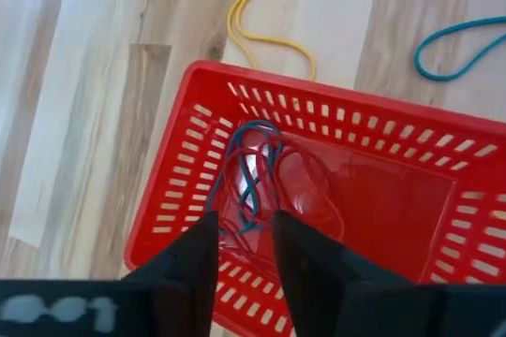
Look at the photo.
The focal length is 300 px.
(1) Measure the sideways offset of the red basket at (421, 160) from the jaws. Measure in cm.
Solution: Estimate: 9.0 cm right.
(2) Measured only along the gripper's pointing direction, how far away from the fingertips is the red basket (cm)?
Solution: Close to 4.7 cm.
